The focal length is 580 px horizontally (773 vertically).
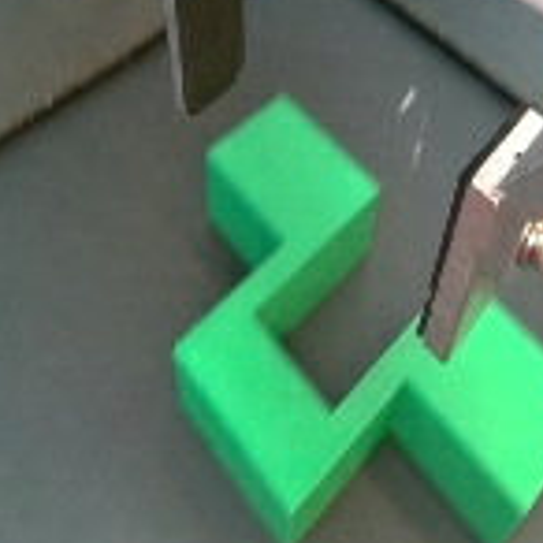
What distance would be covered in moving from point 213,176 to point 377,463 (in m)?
0.11

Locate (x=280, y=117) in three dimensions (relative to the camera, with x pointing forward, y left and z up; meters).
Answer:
(0.262, -0.004, 0.051)

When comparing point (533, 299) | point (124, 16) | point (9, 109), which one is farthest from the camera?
point (124, 16)

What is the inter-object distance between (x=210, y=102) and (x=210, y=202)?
9.4 centimetres

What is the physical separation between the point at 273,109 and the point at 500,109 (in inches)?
5.29

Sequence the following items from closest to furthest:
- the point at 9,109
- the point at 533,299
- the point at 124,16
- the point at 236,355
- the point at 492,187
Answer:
the point at 492,187 → the point at 236,355 → the point at 533,299 → the point at 9,109 → the point at 124,16

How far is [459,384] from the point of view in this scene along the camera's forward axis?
0.20m

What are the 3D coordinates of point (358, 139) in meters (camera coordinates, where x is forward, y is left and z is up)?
(0.301, -0.045, 0.051)

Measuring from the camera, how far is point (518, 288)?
0.26 metres

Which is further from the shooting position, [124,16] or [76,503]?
[124,16]

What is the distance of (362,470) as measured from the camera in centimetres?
21.6

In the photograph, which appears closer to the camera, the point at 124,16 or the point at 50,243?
the point at 50,243

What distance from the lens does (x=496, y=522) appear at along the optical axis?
19.3 cm

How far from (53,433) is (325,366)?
107 mm

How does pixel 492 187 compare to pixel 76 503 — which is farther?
pixel 76 503

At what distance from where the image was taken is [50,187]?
27.8 centimetres

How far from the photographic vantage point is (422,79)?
0.33 metres

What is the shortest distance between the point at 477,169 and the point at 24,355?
190mm

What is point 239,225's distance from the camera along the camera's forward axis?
0.25 meters

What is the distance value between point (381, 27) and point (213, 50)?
205 mm

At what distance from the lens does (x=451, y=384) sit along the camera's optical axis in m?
0.20

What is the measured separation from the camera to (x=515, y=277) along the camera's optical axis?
0.26 meters

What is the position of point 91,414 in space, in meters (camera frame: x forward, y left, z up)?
(0.223, 0.069, -0.041)
